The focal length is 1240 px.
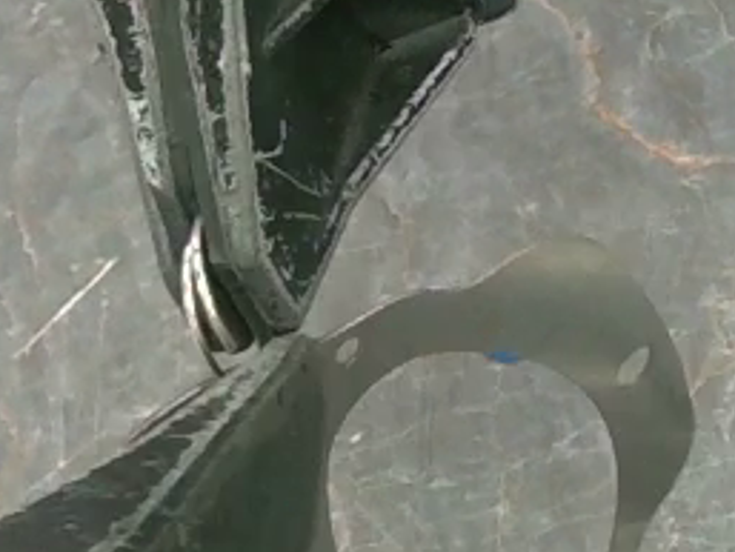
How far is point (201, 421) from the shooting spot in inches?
4.61

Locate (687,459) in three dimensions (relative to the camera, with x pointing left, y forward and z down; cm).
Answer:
(-12.9, 48.8, 7.3)

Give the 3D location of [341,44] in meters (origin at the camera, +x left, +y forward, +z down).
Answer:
(0.003, 0.188, -0.035)

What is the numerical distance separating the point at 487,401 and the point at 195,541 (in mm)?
442

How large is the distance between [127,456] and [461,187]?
51.1 centimetres

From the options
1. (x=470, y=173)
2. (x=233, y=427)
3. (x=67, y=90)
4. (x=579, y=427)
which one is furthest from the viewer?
(x=67, y=90)

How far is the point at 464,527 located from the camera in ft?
1.66

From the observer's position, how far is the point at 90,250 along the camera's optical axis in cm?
67.7

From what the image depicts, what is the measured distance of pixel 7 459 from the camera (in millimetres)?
610

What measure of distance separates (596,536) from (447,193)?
0.20 meters

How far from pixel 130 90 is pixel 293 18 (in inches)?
1.07

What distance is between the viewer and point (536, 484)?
506 millimetres

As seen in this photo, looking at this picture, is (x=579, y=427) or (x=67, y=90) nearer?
(x=579, y=427)

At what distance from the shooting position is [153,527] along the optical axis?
0.305 feet

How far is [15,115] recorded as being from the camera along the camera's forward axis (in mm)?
764

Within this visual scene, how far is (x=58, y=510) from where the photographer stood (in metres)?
0.10

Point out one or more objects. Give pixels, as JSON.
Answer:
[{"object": "keyring", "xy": [633, 404]}]
